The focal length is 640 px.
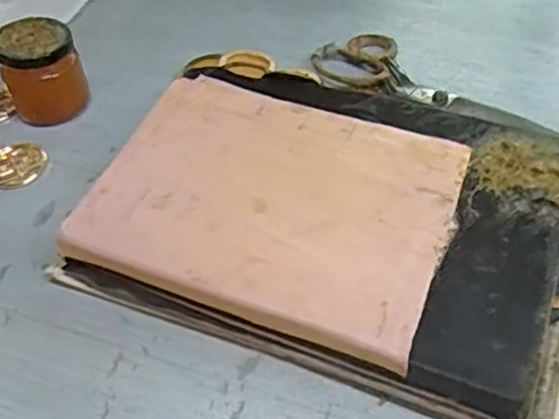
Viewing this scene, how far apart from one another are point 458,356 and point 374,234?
8.6 centimetres

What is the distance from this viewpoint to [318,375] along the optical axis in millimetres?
363

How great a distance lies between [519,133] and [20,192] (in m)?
0.357

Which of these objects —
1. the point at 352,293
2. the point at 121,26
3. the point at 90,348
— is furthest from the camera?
the point at 121,26

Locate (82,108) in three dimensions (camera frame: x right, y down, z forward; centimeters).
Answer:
(-16.4, -8.4, 53.1)

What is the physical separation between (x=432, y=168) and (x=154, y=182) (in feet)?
0.586

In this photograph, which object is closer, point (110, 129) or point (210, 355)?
point (210, 355)

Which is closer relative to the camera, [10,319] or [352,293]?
[352,293]

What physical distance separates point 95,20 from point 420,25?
1.037 feet

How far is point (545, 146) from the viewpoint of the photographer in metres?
0.412

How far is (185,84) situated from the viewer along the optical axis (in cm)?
47.9

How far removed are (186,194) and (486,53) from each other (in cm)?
31.6

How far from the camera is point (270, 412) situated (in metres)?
0.350

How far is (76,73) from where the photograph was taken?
512 mm

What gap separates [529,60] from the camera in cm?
55.3

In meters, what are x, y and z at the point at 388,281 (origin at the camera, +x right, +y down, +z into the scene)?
(0.060, 0.040, 0.350)

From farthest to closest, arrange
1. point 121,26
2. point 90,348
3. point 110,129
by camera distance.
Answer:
point 121,26 → point 110,129 → point 90,348

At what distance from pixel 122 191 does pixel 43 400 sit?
0.434 feet

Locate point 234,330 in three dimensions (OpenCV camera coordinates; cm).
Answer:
(-2.6, 7.0, 36.8)

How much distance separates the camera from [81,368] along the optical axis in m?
0.373

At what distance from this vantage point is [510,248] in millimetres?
366

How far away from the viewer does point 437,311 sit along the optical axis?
0.340m
